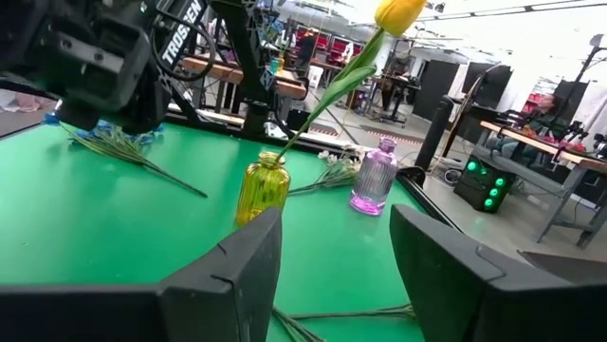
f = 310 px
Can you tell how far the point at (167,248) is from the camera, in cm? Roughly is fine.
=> 33 cm
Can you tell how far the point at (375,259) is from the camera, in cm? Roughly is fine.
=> 41 cm
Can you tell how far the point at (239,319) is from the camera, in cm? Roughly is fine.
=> 6 cm
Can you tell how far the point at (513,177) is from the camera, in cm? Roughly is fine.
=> 328 cm
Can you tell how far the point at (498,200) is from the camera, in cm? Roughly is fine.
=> 340 cm
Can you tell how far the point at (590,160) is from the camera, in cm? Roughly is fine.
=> 270 cm
